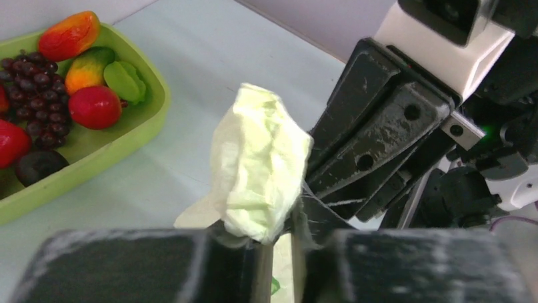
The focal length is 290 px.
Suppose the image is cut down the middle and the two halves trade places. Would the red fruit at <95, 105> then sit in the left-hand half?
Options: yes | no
no

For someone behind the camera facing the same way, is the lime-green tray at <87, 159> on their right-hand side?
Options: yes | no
no

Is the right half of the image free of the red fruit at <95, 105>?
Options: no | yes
yes

